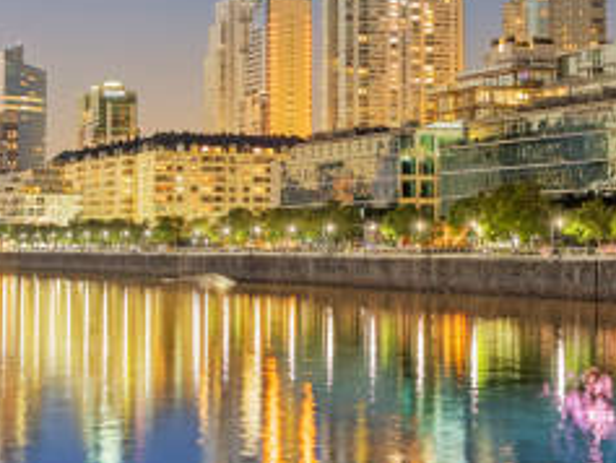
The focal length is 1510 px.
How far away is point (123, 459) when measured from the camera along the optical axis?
47.2 metres

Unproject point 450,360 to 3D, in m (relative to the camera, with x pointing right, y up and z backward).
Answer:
(7.29, -6.53, -77.67)

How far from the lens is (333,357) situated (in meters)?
79.6

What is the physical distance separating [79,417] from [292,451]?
12.2 meters

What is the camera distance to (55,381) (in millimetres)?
69405

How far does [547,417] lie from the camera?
2156 inches

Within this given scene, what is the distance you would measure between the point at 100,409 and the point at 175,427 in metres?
6.41

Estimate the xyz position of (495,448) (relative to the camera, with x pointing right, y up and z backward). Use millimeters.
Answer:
(5849, -6758, -47801)

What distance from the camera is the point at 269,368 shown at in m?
74.3

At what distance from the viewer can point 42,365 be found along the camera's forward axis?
254 ft

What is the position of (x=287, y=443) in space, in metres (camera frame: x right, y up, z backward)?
(-0.67, -6.80, -49.35)

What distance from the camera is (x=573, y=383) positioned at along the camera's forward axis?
65.0m

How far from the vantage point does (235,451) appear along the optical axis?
48078 millimetres

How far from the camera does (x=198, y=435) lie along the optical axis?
51.5 m
